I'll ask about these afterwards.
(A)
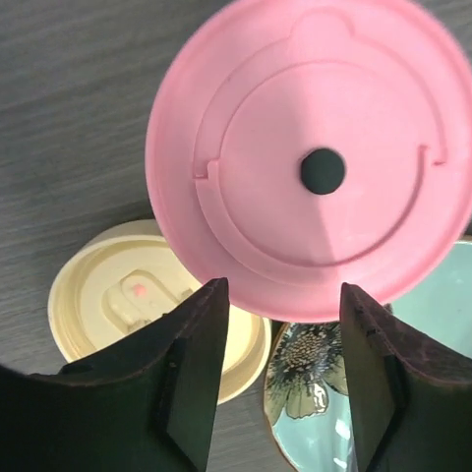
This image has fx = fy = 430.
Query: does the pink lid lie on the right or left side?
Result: right
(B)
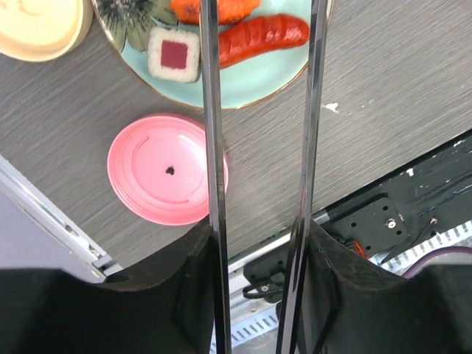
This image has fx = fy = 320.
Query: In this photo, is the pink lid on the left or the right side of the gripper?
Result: left
